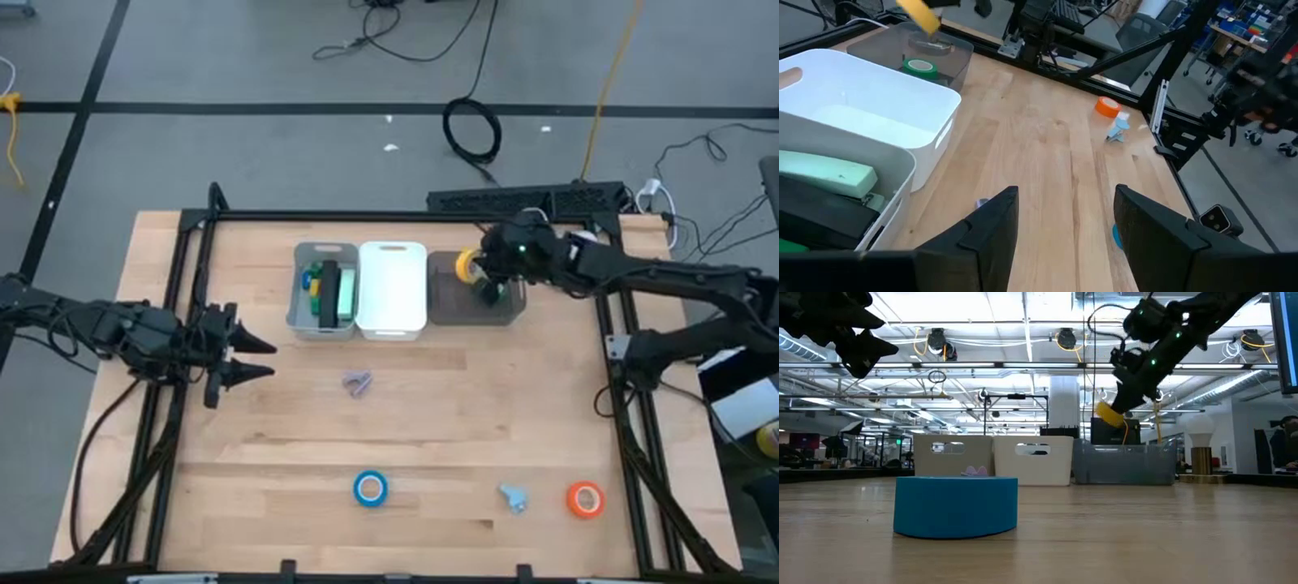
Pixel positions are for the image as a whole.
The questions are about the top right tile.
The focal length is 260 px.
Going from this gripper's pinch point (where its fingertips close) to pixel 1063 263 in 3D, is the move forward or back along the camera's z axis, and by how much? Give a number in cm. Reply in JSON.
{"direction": "forward", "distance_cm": 19.6}

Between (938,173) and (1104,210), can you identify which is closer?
(938,173)

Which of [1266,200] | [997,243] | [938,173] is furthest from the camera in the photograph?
[1266,200]

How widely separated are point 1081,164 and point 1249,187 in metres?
2.89

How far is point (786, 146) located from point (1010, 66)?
514mm

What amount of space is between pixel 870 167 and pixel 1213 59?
5739 millimetres

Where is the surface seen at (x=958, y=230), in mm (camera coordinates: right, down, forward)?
(-21, 21, 69)

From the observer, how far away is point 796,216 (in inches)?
8.07

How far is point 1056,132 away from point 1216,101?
0.56 metres

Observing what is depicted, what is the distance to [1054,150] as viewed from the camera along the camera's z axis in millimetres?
472

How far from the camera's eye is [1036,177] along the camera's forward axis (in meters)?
0.40

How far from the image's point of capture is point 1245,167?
284.9 cm

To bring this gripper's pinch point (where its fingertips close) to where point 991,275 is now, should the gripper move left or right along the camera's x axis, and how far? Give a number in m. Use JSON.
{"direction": "left", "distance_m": 0.023}

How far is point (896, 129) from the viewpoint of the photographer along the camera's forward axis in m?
0.38

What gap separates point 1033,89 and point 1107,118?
0.630 ft

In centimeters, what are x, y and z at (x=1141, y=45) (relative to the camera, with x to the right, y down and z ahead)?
(25.7, -26.5, 66.8)

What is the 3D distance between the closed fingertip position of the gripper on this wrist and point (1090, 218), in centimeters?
28.2

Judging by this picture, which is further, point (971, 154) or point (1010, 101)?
point (1010, 101)

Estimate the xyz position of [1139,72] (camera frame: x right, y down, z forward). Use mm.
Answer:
(472, -364, 1250)

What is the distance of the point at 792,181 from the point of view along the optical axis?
8.61 inches

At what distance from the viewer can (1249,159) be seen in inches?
120.98

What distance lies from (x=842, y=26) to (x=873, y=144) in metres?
0.45

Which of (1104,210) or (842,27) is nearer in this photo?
(1104,210)

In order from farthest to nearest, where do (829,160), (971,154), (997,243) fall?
(971,154) > (829,160) > (997,243)

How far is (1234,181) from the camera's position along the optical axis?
2532mm

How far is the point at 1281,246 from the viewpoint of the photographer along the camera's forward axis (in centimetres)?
196.1

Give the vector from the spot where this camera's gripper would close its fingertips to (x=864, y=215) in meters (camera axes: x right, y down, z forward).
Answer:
(-0.165, 0.040, 0.120)
